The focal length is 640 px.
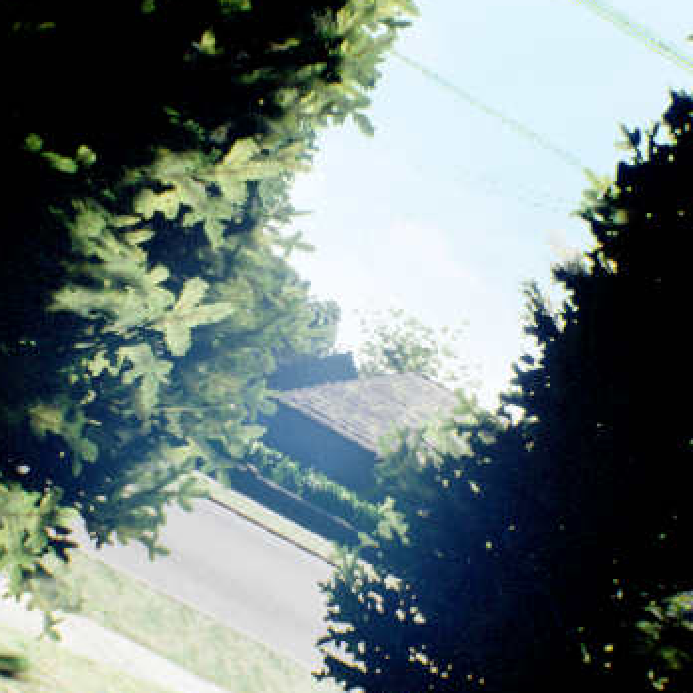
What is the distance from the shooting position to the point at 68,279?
396 cm

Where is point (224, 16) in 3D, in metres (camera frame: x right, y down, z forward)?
(-0.80, -2.11, 4.16)

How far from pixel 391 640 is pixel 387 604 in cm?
64

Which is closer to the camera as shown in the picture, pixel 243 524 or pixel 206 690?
pixel 206 690

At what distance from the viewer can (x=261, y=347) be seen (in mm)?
4283

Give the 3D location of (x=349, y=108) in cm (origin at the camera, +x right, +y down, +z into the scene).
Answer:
(1, -189, 518)

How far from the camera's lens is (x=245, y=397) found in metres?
4.37

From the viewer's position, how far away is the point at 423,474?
507 cm

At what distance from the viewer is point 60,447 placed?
4.36 meters

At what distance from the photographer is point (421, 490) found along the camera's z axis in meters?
5.12

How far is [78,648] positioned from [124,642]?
744mm

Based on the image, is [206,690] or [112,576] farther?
[112,576]

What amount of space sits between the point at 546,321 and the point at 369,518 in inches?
719

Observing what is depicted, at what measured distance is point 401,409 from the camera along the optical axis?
92.5 feet

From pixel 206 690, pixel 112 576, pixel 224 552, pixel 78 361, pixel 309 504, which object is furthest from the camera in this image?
pixel 309 504

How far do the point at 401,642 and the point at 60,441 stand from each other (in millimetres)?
3063

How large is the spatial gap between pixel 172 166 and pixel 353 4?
79.3 inches

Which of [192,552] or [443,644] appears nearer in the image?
[443,644]

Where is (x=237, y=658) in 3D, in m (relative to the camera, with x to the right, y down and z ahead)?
(-1.51, 4.30, 8.56)

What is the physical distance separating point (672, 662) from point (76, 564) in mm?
7341

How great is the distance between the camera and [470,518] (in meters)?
4.95

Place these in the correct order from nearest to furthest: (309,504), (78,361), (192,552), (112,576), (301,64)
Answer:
(78,361) → (301,64) → (112,576) → (192,552) → (309,504)

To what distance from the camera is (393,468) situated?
5.10m
